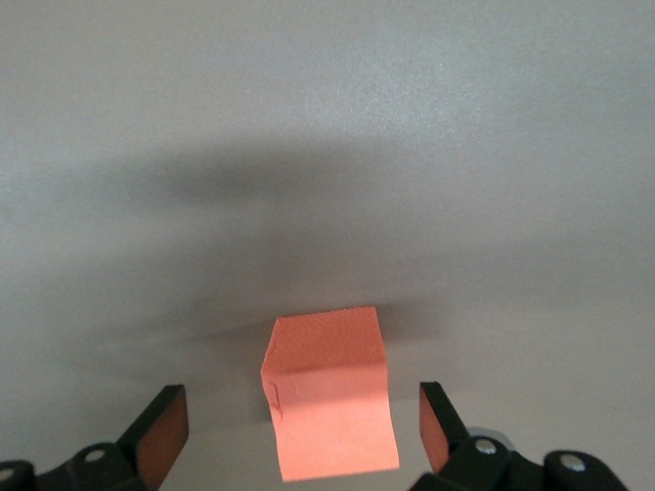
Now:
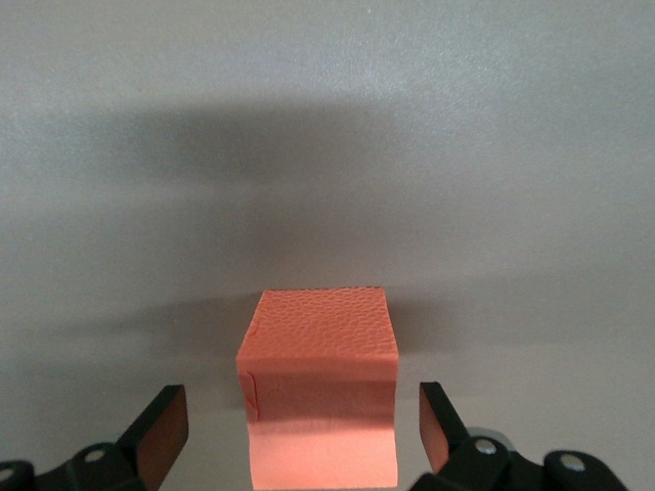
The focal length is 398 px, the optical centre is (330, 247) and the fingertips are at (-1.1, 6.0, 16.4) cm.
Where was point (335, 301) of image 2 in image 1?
[335, 320]
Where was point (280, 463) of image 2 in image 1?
[303, 456]
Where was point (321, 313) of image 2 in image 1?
[325, 331]
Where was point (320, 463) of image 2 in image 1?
[335, 453]
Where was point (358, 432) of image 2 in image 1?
[363, 423]
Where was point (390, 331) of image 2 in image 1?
[379, 340]
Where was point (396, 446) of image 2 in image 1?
[394, 433]
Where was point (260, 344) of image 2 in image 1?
[277, 359]
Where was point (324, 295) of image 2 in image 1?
[327, 316]
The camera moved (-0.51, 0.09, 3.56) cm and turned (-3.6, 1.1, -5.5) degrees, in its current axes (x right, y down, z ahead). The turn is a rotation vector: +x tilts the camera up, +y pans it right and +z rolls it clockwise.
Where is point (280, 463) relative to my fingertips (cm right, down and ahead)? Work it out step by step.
In image 1: (303, 456)
Lens distortion: small
Without the rotation = (303, 456) rotated by (3.6, -1.1, 5.5) degrees = (278, 422)
Disparity in y = 422 − 463 = -41 px
Pixels from centre = 422 − 247 = 175 px
Depth = (focal length × move down − pixels from centre × move ahead) ÷ disparity = (398 × 0.09 − 175 × 3.56) ÷ (-41) = (35.82 − 623) ÷ (-41) = -587.18 ÷ (-41) = 14.3 cm
Right of the camera = (x − centre x) × depth ÷ focal length = (280 − 330) × 14.3 ÷ 398 = -1.8 cm
Down from the camera = (y − centre y) × depth ÷ focal length = (463 − 247) × 14.3 ÷ 398 = 7.8 cm
Offset = (right, down, depth) − fingertips = (-1.8, 7.8, 14.3) − (-1.1, 6.0, 16.4) = (-0.7, 1.8, -2.1) cm
Between the fingers? maybe
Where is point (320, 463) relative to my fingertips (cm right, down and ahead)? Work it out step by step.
In image 1: (335, 453)
Lens distortion: small
Without the rotation = (335, 453) rotated by (3.6, -1.1, 5.5) degrees = (309, 422)
Disparity in y = 422 − 463 = -41 px
Pixels from centre = 422 − 247 = 175 px
Depth = (focal length × move down − pixels from centre × move ahead) ÷ disparity = (398 × 0.09 − 175 × 3.56) ÷ (-41) = (35.82 − 623) ÷ (-41) = -587.18 ÷ (-41) = 14.3 cm
Right of the camera ≈ -0.3 cm
Down from the camera ≈ 7.9 cm
Offset = (right, down, depth) − fingertips = (-0.3, 7.9, 14.3) − (-1.1, 6.0, 16.4) = (0.8, 1.9, -2.1) cm
Between the fingers? maybe
